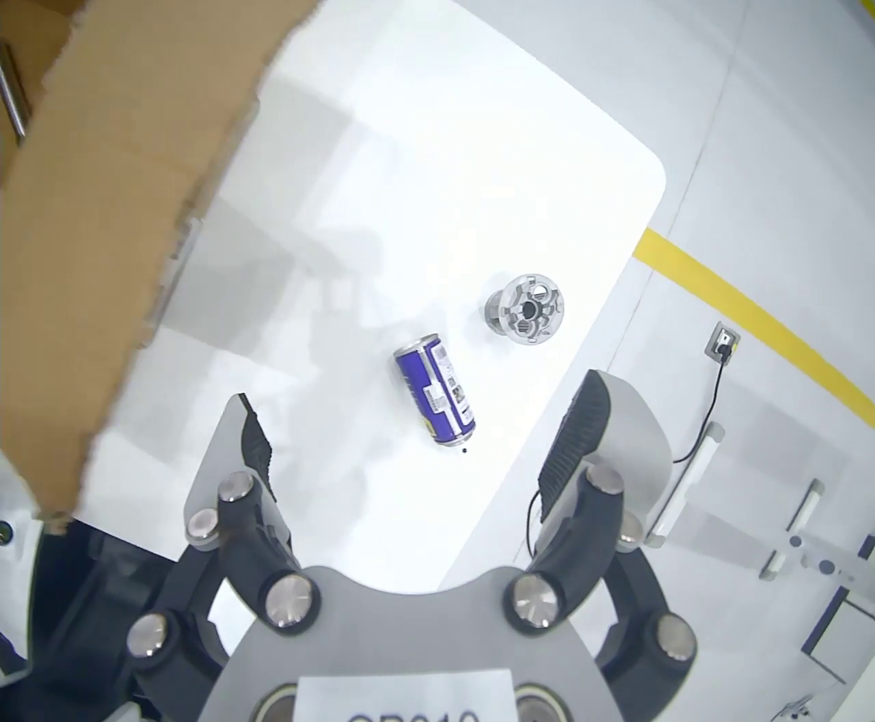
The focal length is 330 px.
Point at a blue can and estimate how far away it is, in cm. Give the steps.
Pixel: (424, 362)
Edge pixels: (414, 342), (461, 442)
Size in pixels = sqrt((461 - 414)^2 + (442 - 342)^2) = 110 px
True size: about 9.6 cm
Depth = focal length * true size / size in pixels = 330 * 9.6 / 110 = 28.8 cm
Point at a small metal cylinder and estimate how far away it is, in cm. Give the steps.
Pixel: (527, 312)
Edge pixels: (508, 284), (546, 340)
Size in pixels = sqrt((546 - 508)^2 + (340 - 284)^2) = 68 px
True size: about 5.6 cm
Depth = focal length * true size / size in pixels = 330 * 5.6 / 68 = 27.2 cm
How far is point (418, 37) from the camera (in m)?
0.266
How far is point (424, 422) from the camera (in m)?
0.296
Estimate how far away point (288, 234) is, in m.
0.283
